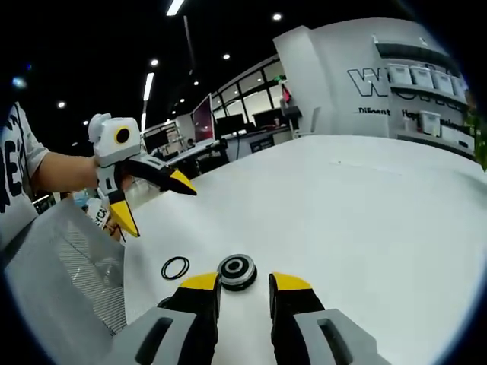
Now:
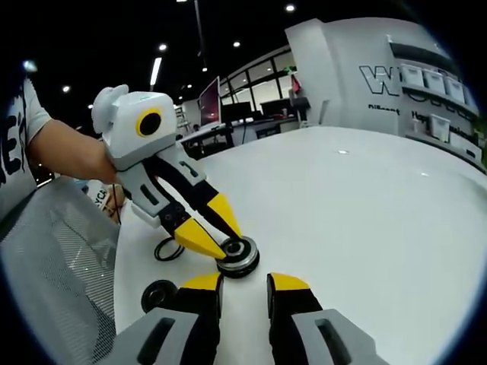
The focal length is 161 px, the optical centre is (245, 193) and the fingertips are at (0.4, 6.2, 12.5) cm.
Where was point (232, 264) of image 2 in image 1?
[232, 279]
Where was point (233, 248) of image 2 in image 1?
[233, 265]
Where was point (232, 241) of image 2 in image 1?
[231, 259]
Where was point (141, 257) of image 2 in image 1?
[149, 276]
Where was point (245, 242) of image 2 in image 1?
[243, 260]
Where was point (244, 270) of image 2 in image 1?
[243, 284]
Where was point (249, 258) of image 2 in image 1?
[248, 274]
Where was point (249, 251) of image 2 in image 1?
[248, 267]
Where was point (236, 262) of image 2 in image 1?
[235, 278]
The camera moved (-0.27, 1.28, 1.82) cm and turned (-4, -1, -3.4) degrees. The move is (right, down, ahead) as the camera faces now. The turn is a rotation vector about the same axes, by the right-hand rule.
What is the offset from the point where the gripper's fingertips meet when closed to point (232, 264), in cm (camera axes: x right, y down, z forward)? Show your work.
In image 1: (232, 279)
Lens distortion: small
Corrected for the turn = (232, 279) rotated by (4, 1, 3.4) degrees = (231, 264)
Parallax in x = 231 - 232 = -1 px, too small to triangulate
Estimated depth ≈ 13.1 cm
Right of the camera ≈ -1.1 cm
Down from the camera ≈ 6.2 cm
Offset = (right, down, depth) - fingertips = (-1.1, 6.2, 13.1) - (0.4, 6.2, 12.5) = (-1.5, 0.0, 0.6) cm
Between the fingers? maybe
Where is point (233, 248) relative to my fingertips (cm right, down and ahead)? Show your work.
In image 1: (233, 265)
Lens distortion: small
Corrected for the turn = (233, 265) rotated by (4, 1, 3.4) degrees = (232, 251)
Parallax in y = 251 - 248 = 3 px, too small to triangulate
Estimated depth ≈ 14.5 cm
Right of the camera ≈ -1.0 cm
Down from the camera ≈ 5.1 cm
Offset = (right, down, depth) - fingertips = (-1.0, 5.1, 14.5) - (0.4, 6.2, 12.5) = (-1.4, -1.1, 2.0) cm
Between the fingers? no
